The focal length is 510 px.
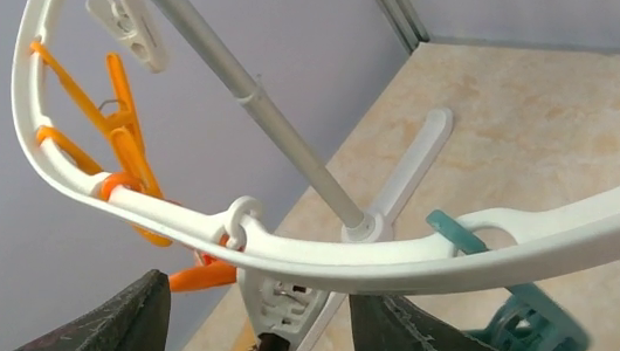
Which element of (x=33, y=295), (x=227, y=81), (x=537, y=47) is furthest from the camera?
(x=537, y=47)

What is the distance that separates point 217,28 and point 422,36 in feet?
1.11

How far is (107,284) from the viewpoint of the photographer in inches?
25.60

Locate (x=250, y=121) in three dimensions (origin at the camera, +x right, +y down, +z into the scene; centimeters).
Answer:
(-8.4, -7.6, 71.4)

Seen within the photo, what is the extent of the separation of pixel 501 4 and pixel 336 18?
0.22m

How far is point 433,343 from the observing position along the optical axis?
3.52 inches

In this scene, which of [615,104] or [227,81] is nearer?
[227,81]

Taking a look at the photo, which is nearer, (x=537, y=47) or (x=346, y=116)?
(x=537, y=47)

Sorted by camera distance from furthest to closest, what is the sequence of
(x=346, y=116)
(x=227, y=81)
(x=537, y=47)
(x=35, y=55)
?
(x=346, y=116), (x=537, y=47), (x=227, y=81), (x=35, y=55)

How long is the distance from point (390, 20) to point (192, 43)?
1.570 feet

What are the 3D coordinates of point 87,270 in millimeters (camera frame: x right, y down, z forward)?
(-290, 124, 630)

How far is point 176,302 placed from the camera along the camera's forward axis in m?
0.71

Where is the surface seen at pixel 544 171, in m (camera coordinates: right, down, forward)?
(0.242, -0.003, 0.543)

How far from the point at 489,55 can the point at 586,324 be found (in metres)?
0.39

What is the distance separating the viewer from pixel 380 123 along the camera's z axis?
2.418 ft

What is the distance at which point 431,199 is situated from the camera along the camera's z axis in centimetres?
60.2

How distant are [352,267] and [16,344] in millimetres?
643

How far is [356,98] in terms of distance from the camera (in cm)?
81.4

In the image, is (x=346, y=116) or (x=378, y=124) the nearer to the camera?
(x=378, y=124)

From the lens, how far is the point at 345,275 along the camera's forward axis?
0.12 metres

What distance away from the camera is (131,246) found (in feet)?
2.16

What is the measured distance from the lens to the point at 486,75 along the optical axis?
0.68m

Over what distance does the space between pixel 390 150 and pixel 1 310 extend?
534 millimetres
